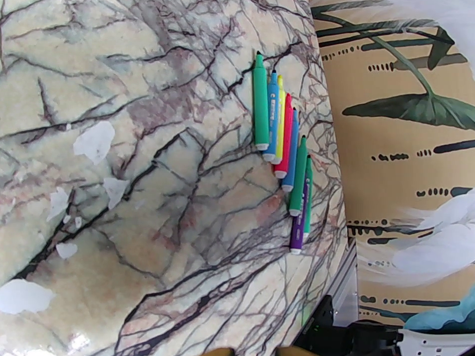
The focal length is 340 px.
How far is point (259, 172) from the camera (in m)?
0.386
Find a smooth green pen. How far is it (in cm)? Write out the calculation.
Pixel: (309, 163)
Endpoints: (307, 235), (310, 157)
Span in the image = √((310 − 307)² + (235 − 157)²) = 78 px
Real span ≈ 11.7 cm
Distance from the camera = focal length × real span ÷ span in the image = 340 × 11.7 ÷ 78 = 51.0 cm
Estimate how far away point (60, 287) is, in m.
0.176
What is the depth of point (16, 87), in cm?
15.0
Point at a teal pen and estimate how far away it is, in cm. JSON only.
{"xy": [273, 90], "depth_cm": 39.9}
